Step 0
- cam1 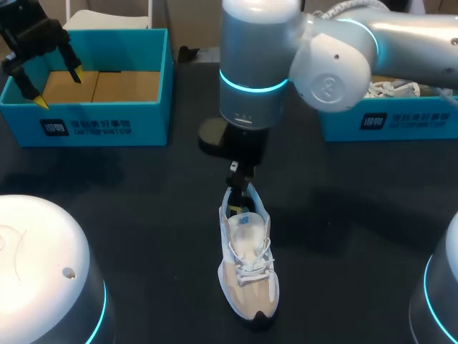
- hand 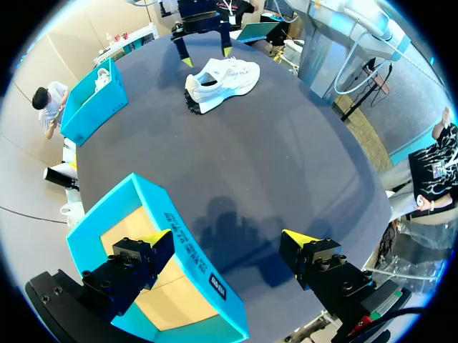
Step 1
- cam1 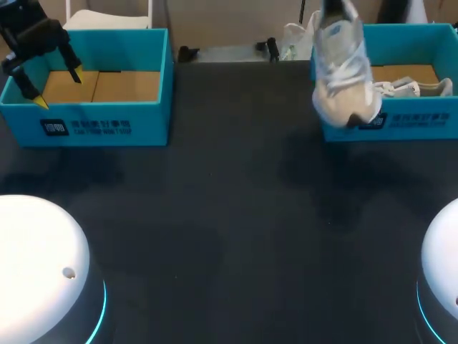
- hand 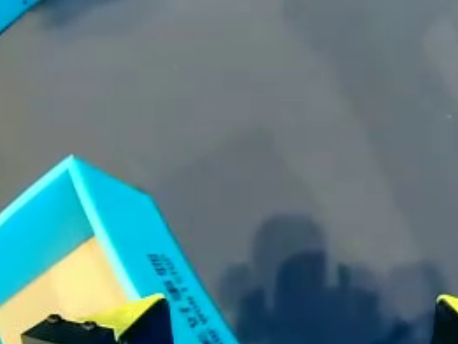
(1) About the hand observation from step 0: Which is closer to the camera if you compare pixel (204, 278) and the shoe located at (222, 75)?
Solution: Pixel (204, 278)
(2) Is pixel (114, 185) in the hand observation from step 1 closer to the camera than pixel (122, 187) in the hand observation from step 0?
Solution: No
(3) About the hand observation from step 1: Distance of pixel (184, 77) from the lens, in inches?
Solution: 16.6 inches
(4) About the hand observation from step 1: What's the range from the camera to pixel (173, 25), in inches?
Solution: 17.5 inches
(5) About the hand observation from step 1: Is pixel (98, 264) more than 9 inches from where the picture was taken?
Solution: Yes
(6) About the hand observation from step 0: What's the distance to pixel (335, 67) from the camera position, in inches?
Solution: 19.6 inches
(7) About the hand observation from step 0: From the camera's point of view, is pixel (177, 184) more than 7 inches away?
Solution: Yes
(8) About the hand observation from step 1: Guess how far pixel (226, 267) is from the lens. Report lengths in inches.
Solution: 14.1 inches
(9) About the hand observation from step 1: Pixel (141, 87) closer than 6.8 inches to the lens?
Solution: No
